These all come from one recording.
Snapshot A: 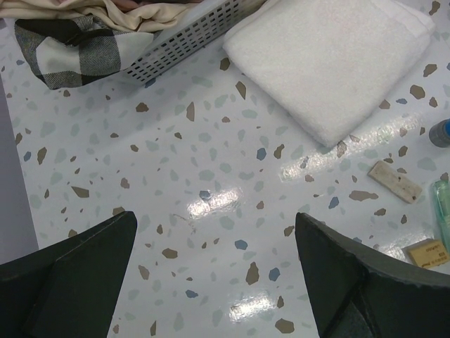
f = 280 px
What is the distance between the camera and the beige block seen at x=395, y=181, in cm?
30.1 centimetres
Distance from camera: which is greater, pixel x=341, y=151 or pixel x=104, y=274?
Pixel x=341, y=151
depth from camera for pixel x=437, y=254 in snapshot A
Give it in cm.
28.2 centimetres
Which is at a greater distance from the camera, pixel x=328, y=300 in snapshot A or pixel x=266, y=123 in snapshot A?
Pixel x=266, y=123 in snapshot A
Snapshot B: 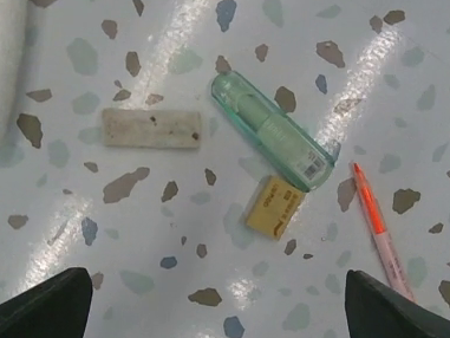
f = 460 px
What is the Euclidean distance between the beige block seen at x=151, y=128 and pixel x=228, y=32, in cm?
7.2 centimetres
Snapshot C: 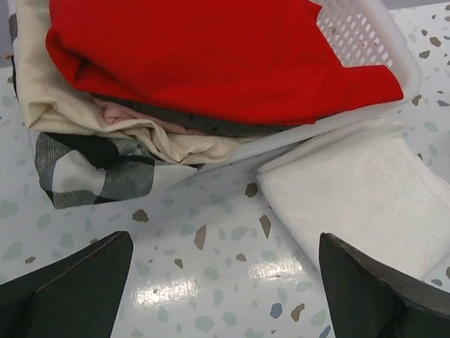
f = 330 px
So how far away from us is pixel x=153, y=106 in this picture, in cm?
24.5 centimetres
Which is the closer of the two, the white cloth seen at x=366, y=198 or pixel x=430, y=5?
The white cloth seen at x=366, y=198
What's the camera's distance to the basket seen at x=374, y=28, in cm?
35.8 centimetres
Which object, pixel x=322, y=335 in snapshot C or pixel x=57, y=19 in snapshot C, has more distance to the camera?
Pixel x=322, y=335 in snapshot C
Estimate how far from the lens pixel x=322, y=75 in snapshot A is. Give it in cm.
31.5 centimetres
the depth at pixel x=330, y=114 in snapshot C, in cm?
29.5 centimetres
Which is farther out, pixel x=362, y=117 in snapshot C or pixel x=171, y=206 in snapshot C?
Pixel x=171, y=206 in snapshot C
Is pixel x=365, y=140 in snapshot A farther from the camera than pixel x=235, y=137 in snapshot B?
Yes
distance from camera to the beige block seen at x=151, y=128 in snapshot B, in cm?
25.8 centimetres
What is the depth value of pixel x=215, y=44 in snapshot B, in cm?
27.3 centimetres
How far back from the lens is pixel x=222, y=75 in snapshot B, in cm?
26.4 centimetres
